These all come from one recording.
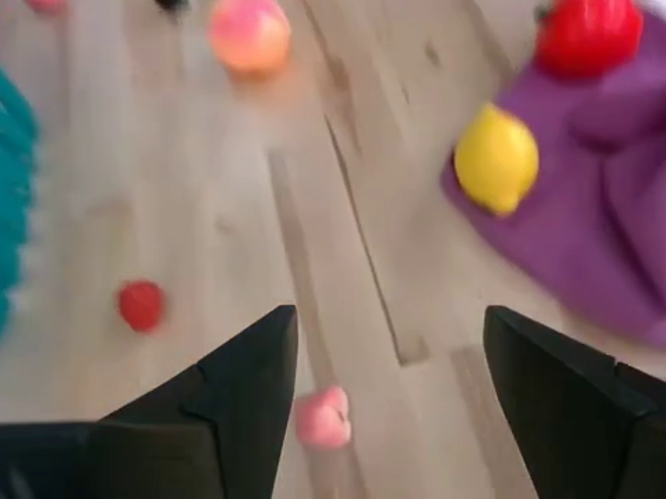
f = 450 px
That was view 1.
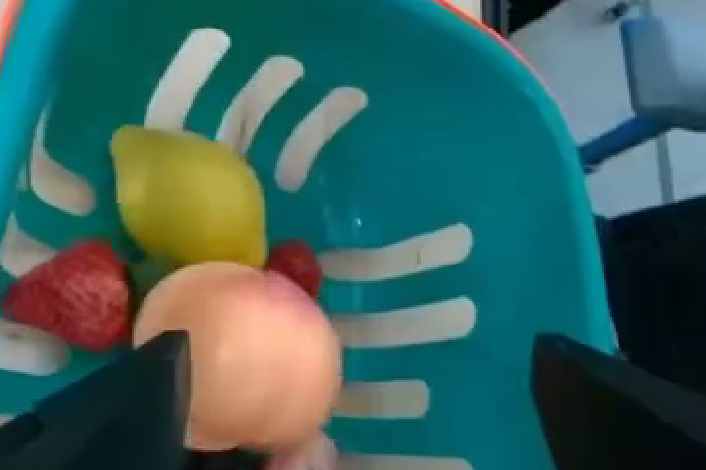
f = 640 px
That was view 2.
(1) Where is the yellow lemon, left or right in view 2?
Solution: left
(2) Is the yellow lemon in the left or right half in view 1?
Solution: right
